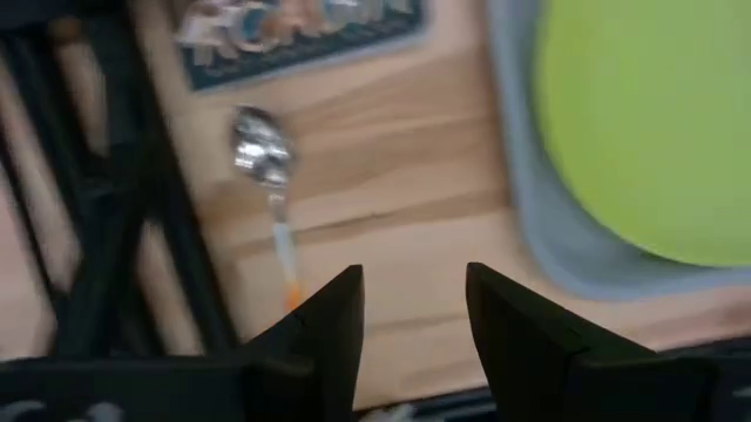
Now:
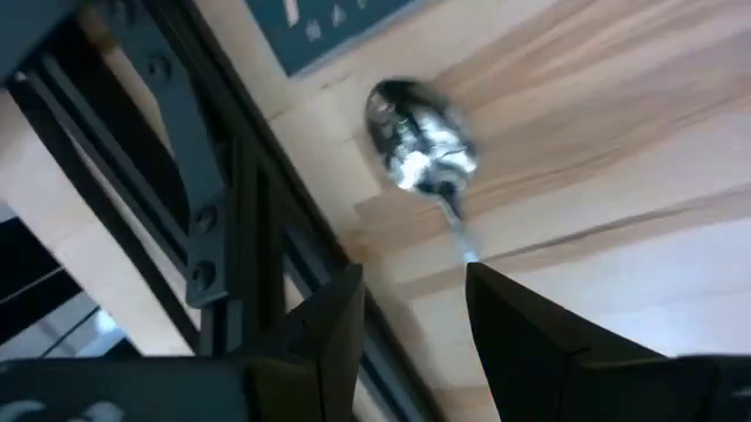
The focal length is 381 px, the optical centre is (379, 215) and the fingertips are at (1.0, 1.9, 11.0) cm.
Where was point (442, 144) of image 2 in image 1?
[277, 153]
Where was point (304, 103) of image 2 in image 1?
[197, 112]
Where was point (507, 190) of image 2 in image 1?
[311, 188]
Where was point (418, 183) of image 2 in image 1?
[256, 176]
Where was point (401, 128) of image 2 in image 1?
[253, 138]
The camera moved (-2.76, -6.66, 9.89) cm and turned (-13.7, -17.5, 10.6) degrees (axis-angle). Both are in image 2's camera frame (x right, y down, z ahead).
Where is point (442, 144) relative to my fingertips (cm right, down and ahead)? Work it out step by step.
Match in image 1: (277, 153)
Lens distortion: small
Without the rotation = (277, 153) rotated by (13.7, 17.5, -10.6) degrees = (374, 68)
Parallax in y = 68 - 144 = -76 px
Pixels from centre = 68 - 215 = -147 px
Depth = (focal length * move down - pixels from centre * move ahead) / parallax = (381 * (-6.66) - (-147) * 9.89) / (-76) = (-2537.46 - (-1453.83)) / (-76) = -1083.63 / (-76) = 14.3 cm
Right of the camera = (x - centre x) * depth / focal length = (442 - 379) * 14.3 / 381 = 2.4 cm
Down from the camera = (y - centre y) * depth / focal length = (144 - 215) * 14.3 / 381 = -2.7 cm
From the fingertips = (right, down, depth) - fingertips = (2.4, -2.7, 14.3) - (1.0, 1.9, 11.0) = (1.4, -4.6, 3.3) cm
If I closed now, would that point be between the fingertips? no
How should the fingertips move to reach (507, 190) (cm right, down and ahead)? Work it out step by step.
Match in image 1: (311, 188)
Lens distortion: small
Without the rotation = (311, 188) rotated by (13.7, 17.5, -10.6) degrees = (415, 96)
Parallax in y = 96 - 190 = -94 px
Pixels from centre = 96 - 215 = -119 px
Depth = (focal length * move down - pixels from centre * move ahead) / parallax = (381 * (-6.66) - (-119) * 9.89) / (-94) = (-2537.46 - (-1176.91)) / (-94) = -1360.55 / (-94) = 14.5 cm
Right of the camera = (x - centre x) * depth / focal length = (507 - 379) * 14.5 / 381 = 4.9 cm
Down from the camera = (y - centre y) * depth / focal length = (190 - 215) * 14.5 / 381 = -1.0 cm
From the fingertips = (right, down, depth) - fingertips = (4.9, -1.0, 14.5) - (1.0, 1.9, 11.0) = (3.9, -2.9, 3.5) cm
If I closed now, would that point be between the fingertips? no
